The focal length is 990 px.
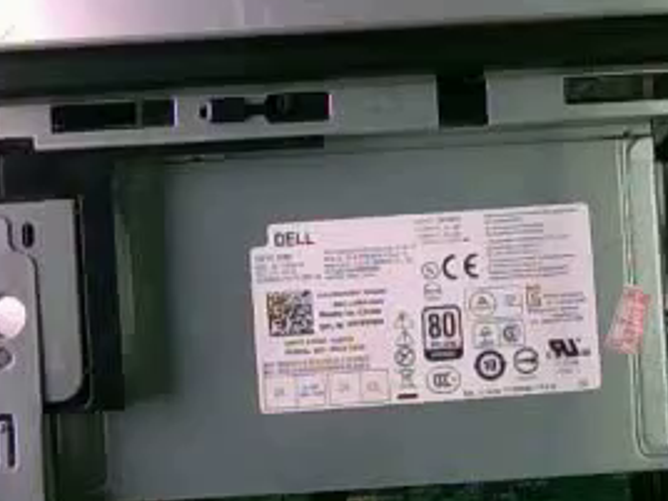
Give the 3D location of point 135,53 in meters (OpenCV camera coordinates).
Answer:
(-0.043, -0.043, 0.215)

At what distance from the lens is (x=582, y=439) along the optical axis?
0.224 meters

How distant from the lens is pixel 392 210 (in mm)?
224

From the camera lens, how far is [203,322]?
22.7 centimetres

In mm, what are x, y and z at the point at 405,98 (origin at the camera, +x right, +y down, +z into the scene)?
(16, -33, 213)

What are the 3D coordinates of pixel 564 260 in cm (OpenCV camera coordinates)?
(5.2, 0.2, 22.2)

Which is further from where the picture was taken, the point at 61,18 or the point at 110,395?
the point at 61,18

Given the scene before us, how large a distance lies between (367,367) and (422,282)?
0.90 inches

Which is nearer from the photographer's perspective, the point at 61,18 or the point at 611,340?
the point at 611,340

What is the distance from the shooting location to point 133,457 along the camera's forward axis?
0.228 metres

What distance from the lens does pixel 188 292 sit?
0.226 m

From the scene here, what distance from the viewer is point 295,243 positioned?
225mm

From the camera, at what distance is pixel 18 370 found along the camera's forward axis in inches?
8.49

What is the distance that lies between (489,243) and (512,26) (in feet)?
0.160

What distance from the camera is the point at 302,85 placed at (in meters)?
0.214

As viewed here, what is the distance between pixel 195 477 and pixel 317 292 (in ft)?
0.163

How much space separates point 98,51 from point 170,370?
7.2 cm

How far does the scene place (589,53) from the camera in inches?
8.26

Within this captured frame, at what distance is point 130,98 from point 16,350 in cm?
5.9

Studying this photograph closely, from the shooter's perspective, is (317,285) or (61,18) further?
(61,18)

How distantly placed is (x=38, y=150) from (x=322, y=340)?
75 millimetres
